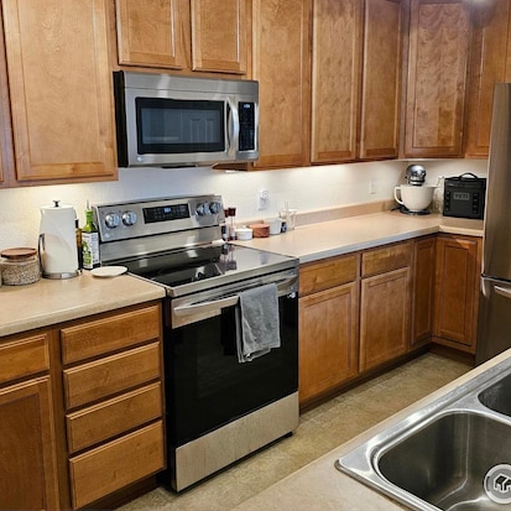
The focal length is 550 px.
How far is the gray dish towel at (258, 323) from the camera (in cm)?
243.8
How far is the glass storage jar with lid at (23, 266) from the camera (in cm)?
221.5
